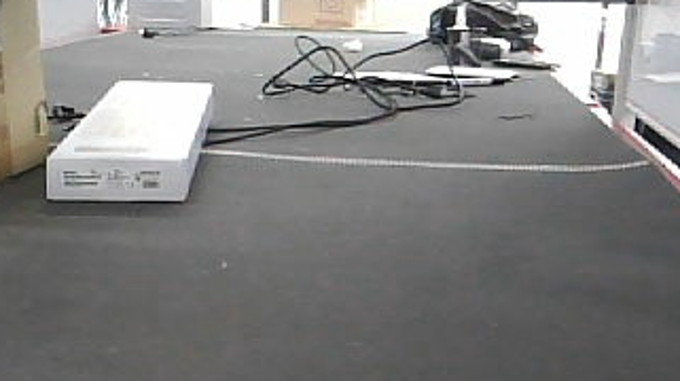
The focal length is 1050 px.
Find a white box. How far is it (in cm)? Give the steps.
Position in the image: (134, 151)
Edges: (64, 140), (202, 140)
Span in the image = 202 - 64 = 138 px
True span ≈ 14.4 cm
Depth = focal length * true span / span in the image = 1050 * 14.4 / 138 = 109.6 cm
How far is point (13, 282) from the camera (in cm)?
81.3
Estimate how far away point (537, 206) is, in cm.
109.5
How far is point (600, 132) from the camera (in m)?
1.541
